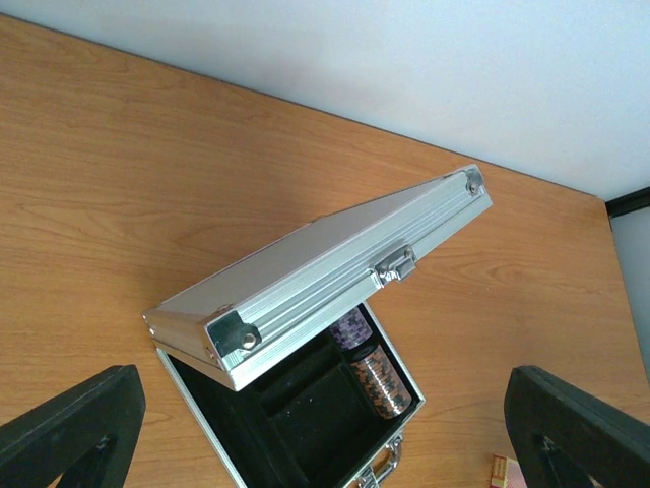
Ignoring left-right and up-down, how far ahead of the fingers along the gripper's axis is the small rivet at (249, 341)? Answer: 6.2 centimetres
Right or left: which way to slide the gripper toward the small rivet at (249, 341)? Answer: left
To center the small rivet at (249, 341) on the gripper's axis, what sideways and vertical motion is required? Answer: left by 3.1 centimetres / down by 3.5 centimetres
